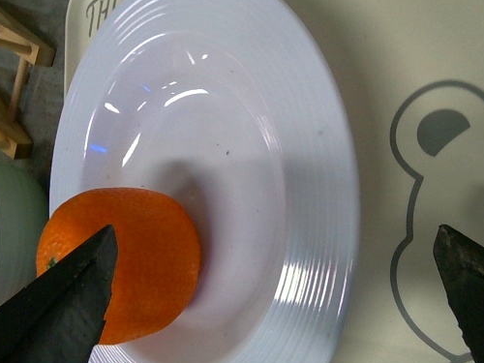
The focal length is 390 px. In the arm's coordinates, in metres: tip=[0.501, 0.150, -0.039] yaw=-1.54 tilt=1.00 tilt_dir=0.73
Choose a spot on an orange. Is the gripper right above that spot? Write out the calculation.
Orange: at (159, 257)
Spot straight below the gripper: (321, 233)
Offset right in the image ≈ -0.074 m
Offset up in the image ≈ -0.014 m
Image right, in the arm's axes = (cos(yaw), sin(yaw)) = (cos(-1.54), sin(-1.54)) = (0.031, -1.000)
Image up, in the arm's axes = (-sin(yaw), cos(yaw)) = (1.000, 0.031)
Move = offset right × image right + offset up × image up = -0.074 × (0.031, -1.000) + (-0.014) × (1.000, 0.031) = (-0.016, 0.074) m
New position = tip + move = (0.501, 0.150) + (-0.016, 0.074) = (0.485, 0.224) m
Distance to move = √((-0.016)² + 0.074²) = 0.076 m
Lined up (within 0.02 m)? 0.076 ≥ 0.02, so no
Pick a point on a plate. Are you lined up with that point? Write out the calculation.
Plate: at (203, 100)
Spot straight below the gripper: (321, 233)
Offset right in the image ≈ -0.080 m
Offset up in the image ≈ 0.062 m
Image right, in the arm's axes = (cos(yaw), sin(yaw)) = (cos(-1.54), sin(-1.54)) = (0.031, -1.000)
Image up, in the arm's axes = (-sin(yaw), cos(yaw)) = (1.000, 0.031)
Move = offset right × image right + offset up × image up = -0.080 × (0.031, -1.000) + 0.062 × (1.000, 0.031) = (0.060, 0.082) m
New position = tip + move = (0.501, 0.150) + (0.060, 0.082) = (0.561, 0.232) m
Distance to move = √(0.060² + 0.082²) = 0.102 m
Lined up (within 0.02 m)? 0.102 ≥ 0.02, so no
